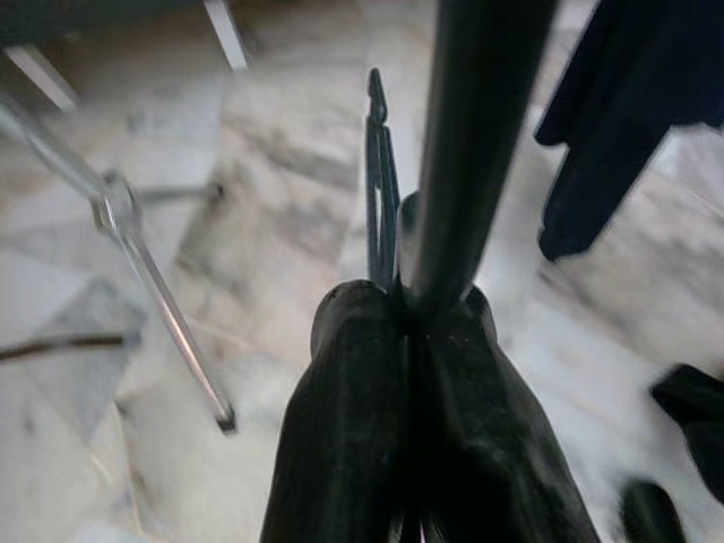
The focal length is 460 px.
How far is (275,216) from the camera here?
833 millimetres

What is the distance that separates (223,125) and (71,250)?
37.6 cm

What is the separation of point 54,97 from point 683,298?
1.207 metres

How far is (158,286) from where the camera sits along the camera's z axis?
0.550 metres

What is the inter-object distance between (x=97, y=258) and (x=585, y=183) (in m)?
0.815

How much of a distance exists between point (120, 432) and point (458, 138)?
809mm

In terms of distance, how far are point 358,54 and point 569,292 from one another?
0.650m

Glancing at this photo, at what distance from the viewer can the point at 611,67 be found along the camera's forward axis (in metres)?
0.437

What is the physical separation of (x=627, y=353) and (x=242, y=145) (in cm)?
77.0

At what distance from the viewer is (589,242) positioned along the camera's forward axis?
0.585 metres

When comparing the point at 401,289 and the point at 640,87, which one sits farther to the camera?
the point at 640,87

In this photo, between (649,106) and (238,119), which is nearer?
(649,106)

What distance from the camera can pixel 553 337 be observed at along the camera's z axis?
27.51 inches

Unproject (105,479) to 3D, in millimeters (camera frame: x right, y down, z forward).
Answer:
(-395, 318, 683)

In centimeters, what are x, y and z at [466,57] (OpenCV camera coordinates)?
(1.1, -2.3, 5.0)

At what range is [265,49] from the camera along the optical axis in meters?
1.002

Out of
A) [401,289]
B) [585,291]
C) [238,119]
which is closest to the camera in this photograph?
[401,289]

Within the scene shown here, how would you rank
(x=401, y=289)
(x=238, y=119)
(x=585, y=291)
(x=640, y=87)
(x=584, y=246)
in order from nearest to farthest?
(x=401, y=289), (x=640, y=87), (x=584, y=246), (x=585, y=291), (x=238, y=119)

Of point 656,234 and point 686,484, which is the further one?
point 656,234

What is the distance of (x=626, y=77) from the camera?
42.0 cm

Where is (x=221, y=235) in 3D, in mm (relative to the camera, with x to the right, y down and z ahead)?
(-265, -60, 828)

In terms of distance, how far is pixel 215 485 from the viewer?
0.659 m

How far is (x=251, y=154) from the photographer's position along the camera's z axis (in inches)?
35.18
